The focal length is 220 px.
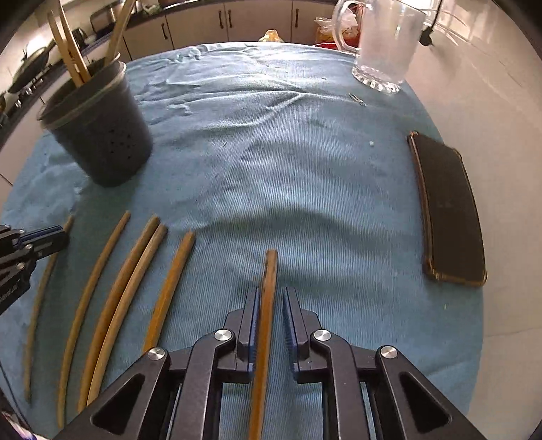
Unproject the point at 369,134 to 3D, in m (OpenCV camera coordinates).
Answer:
(0.099, -0.088, 0.193)

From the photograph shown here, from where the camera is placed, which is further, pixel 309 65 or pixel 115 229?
pixel 309 65

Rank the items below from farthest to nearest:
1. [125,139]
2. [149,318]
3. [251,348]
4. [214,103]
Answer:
[214,103], [125,139], [149,318], [251,348]

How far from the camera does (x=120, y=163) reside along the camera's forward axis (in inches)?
5.87

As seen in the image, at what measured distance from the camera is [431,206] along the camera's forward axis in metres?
0.15

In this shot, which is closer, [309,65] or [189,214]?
[189,214]

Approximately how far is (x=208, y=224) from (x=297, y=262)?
6.6 centimetres

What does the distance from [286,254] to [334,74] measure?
0.904ft

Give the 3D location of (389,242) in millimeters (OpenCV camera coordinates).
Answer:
(87, 15, 142)

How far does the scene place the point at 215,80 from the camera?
0.775 feet

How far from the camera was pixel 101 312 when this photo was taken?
0.11 m

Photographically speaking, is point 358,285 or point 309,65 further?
point 309,65

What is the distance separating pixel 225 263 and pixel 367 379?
0.10 meters

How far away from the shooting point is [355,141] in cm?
18.6

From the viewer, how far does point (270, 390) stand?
99mm

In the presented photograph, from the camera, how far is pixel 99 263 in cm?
12.8

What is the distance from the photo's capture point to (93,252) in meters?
0.14

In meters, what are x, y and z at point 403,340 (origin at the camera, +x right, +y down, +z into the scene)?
(0.091, 0.079, 0.110)

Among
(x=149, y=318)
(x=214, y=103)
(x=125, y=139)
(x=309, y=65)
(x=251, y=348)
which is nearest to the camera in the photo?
(x=251, y=348)

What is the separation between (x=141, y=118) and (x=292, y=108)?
0.15 metres

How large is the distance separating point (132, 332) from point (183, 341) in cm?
4.0

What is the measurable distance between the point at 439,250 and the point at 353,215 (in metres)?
0.08

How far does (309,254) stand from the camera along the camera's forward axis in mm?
138
